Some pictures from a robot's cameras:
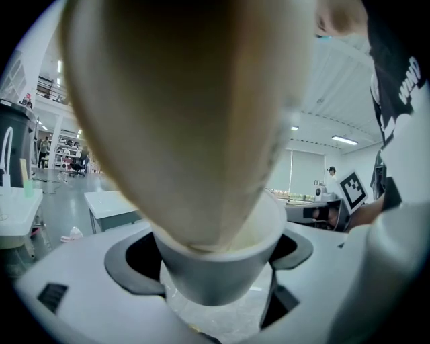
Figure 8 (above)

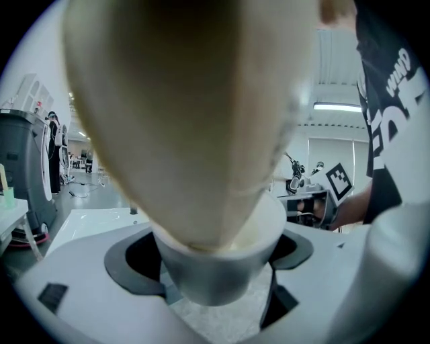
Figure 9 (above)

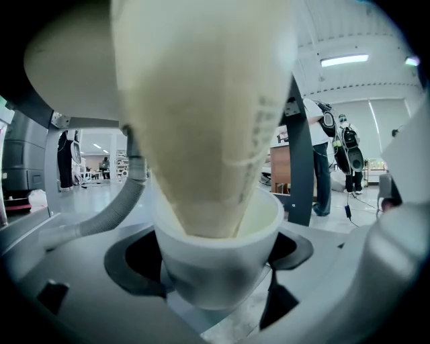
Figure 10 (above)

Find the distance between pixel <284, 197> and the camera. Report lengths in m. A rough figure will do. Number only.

0.3

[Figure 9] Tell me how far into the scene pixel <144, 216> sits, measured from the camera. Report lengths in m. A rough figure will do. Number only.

0.5

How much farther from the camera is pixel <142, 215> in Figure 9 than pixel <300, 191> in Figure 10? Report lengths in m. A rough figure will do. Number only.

0.2

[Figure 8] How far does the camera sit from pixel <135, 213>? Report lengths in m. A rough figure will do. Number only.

0.6

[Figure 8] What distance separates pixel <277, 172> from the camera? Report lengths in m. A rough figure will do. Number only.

3.9

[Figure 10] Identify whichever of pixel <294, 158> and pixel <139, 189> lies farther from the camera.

pixel <294, 158>

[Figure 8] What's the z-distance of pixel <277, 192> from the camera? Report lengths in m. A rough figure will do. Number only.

3.8

